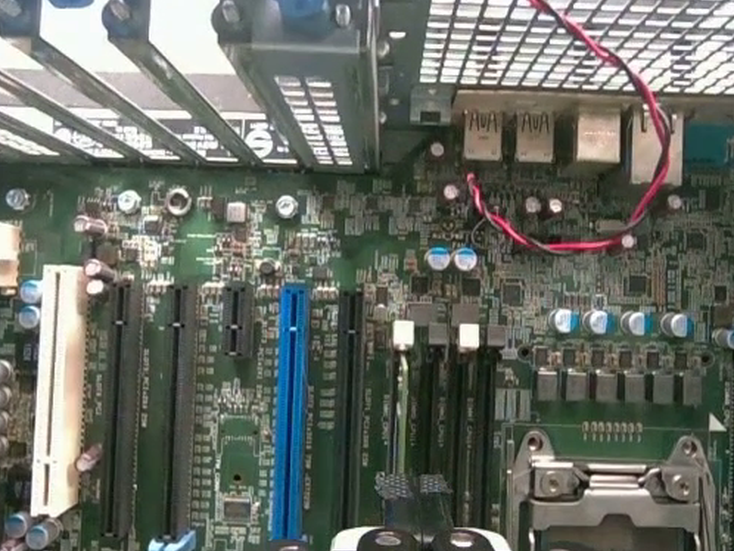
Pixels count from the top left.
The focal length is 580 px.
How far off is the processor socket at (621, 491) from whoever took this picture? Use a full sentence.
From the lens, the processor socket at (621, 491) is about 20.2 cm away.
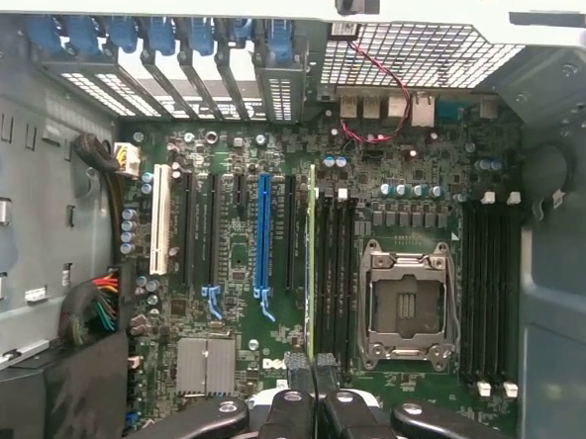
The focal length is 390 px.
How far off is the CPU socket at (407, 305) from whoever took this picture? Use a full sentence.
From the lens, the CPU socket at (407, 305) is about 31.0 cm away.
